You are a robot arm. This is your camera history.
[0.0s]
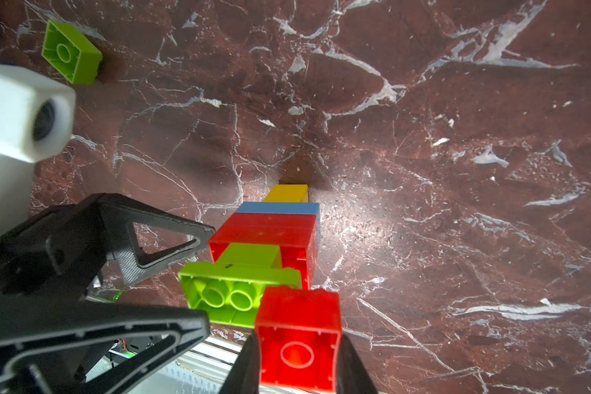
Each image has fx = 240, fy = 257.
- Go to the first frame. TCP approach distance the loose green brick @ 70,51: 17 centimetres
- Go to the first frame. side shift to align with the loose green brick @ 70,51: 19 centimetres to the left
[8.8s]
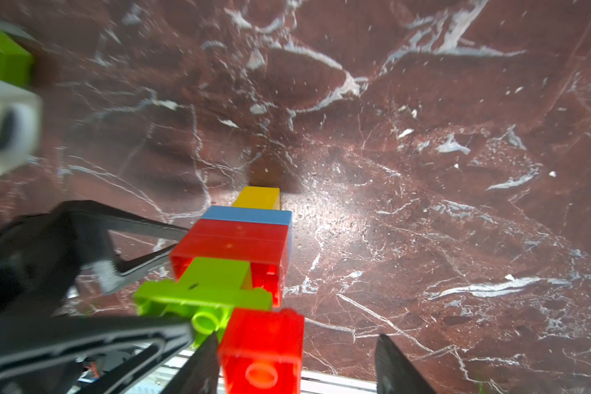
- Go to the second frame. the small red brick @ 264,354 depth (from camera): 9 centimetres
